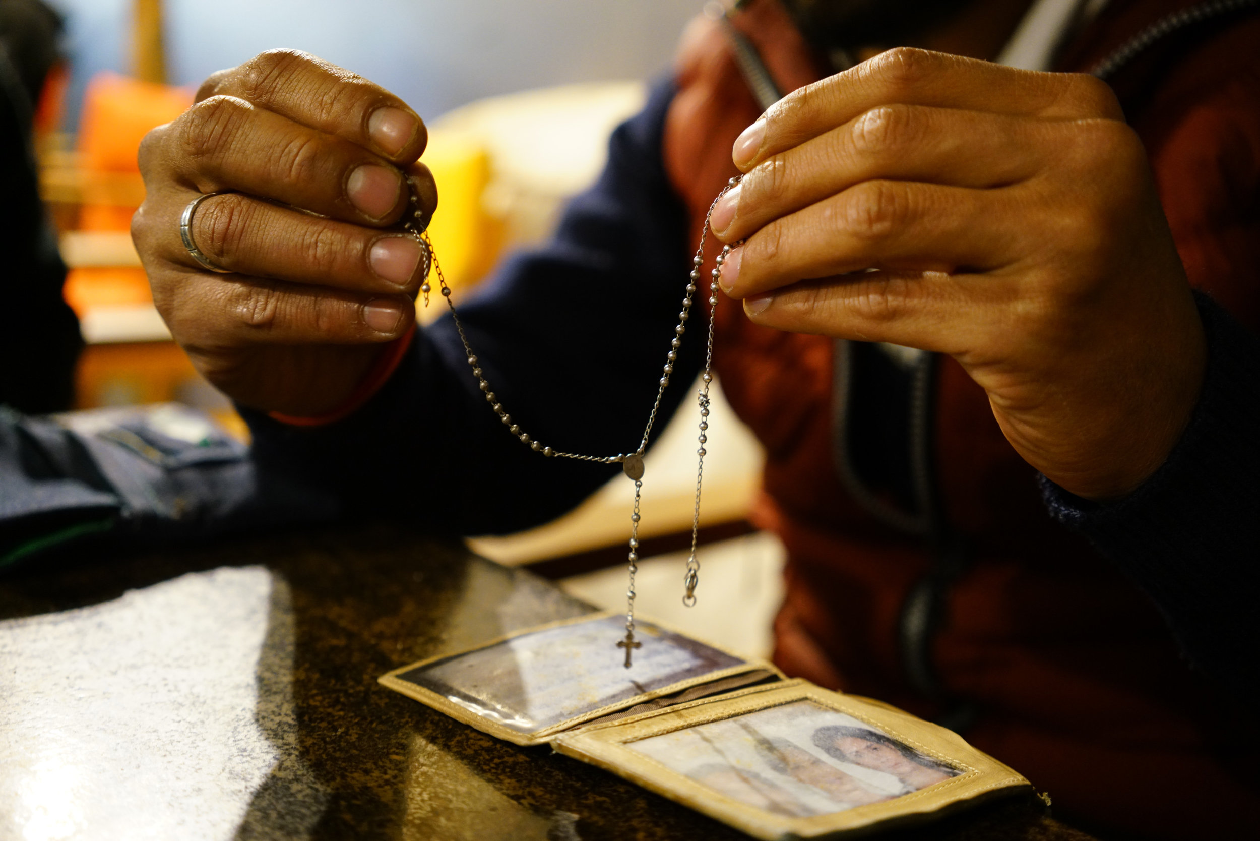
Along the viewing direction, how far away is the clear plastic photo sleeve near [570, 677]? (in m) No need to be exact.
~0.31 m
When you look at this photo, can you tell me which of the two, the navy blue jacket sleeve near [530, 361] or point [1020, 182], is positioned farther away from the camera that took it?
the navy blue jacket sleeve near [530, 361]
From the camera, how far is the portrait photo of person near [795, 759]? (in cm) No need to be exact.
~27 cm
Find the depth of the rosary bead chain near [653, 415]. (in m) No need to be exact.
~0.31 m
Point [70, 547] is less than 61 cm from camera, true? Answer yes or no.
yes
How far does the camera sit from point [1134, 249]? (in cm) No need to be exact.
~28 cm
